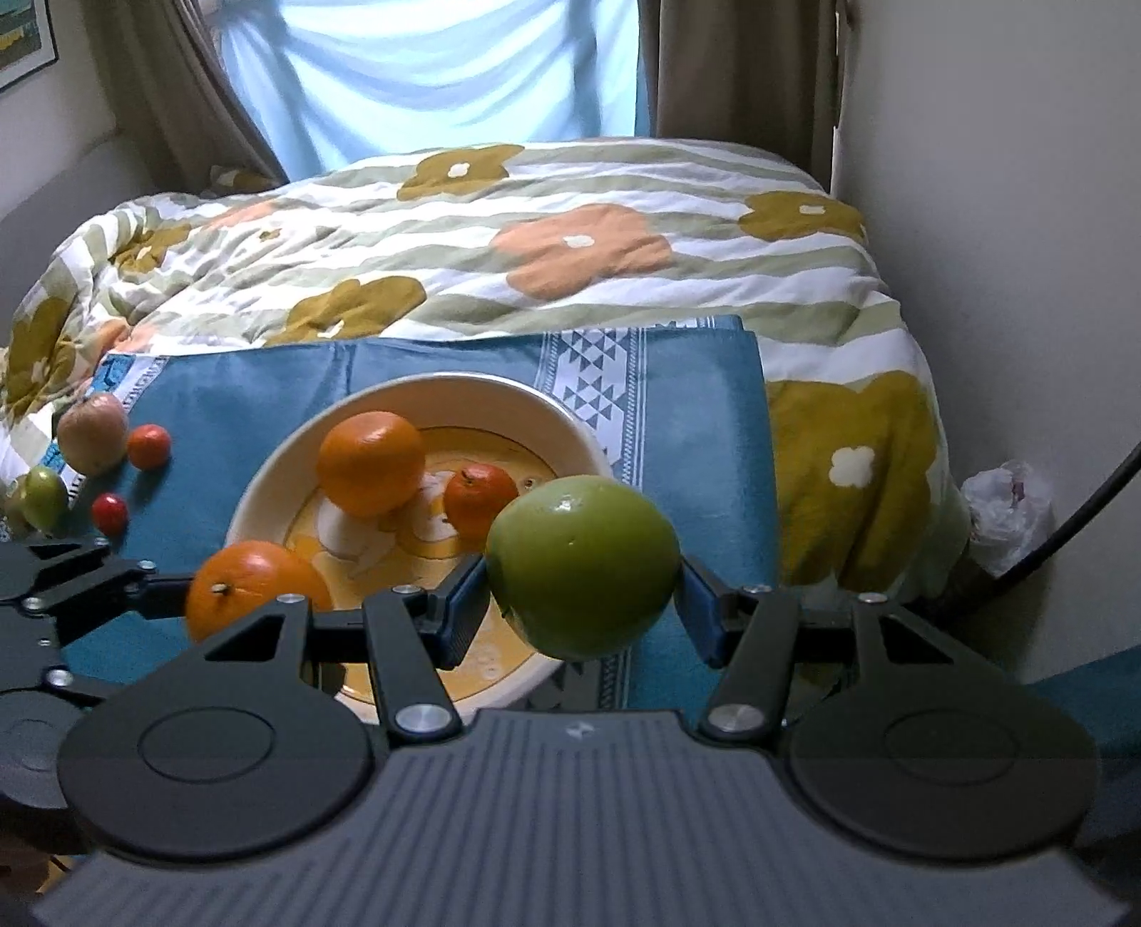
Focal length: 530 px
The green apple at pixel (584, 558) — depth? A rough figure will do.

12 centimetres.

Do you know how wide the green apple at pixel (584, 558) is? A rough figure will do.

5 centimetres.

